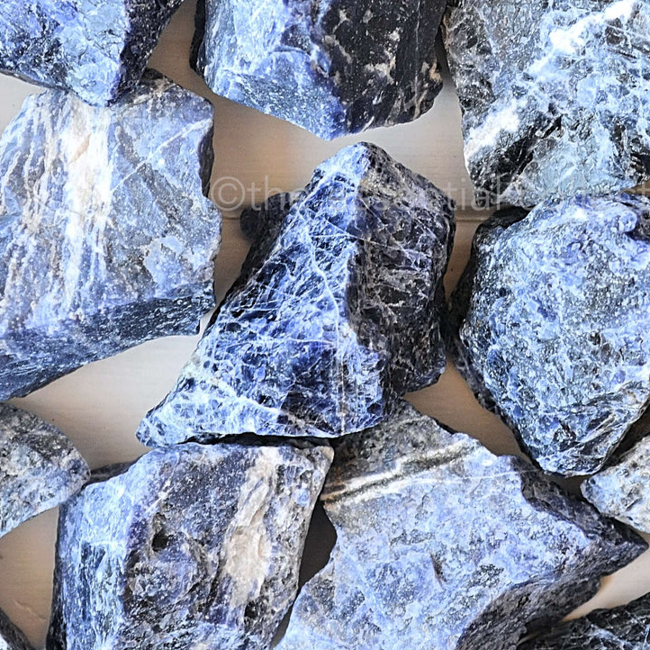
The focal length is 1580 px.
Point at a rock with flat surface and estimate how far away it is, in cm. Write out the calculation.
Location: (91, 232)
Endpoints: (0, 397), (172, 83)
Span in pixels = √((172 - 0)² + (397 - 83)²) = 358 px
True span ≈ 5.5 cm
Depth = focal length × true span / span in pixels = 1580 × 5.5 / 358 = 24.3 cm
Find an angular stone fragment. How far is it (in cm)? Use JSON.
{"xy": [593, 4], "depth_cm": 23.8}
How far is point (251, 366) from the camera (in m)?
0.239
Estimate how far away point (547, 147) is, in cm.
24.4
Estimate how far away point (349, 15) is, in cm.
23.3
